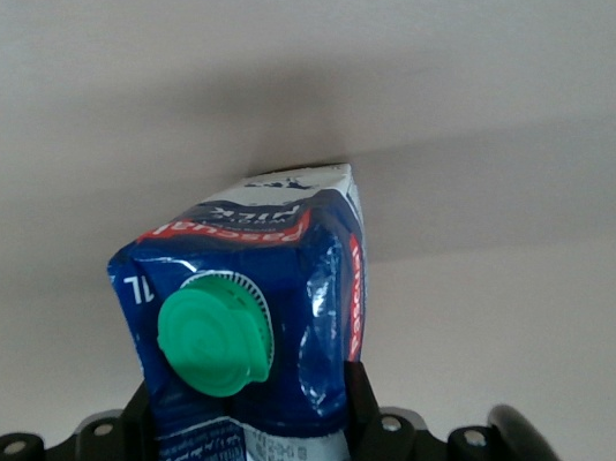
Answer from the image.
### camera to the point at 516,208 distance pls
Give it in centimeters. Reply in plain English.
The range from the camera to the point at 516,208 is 29.3 cm.

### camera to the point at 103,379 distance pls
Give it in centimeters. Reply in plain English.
The range from the camera to the point at 103,379 is 39.0 cm.

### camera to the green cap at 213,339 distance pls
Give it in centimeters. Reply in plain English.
The range from the camera to the green cap at 213,339 is 10.7 cm.

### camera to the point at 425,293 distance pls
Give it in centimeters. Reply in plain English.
The range from the camera to the point at 425,293 is 32.6 cm.

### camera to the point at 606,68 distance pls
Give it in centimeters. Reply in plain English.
The range from the camera to the point at 606,68 is 25.4 cm.

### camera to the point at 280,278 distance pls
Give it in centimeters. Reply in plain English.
The range from the camera to the point at 280,278 is 10.6 cm.

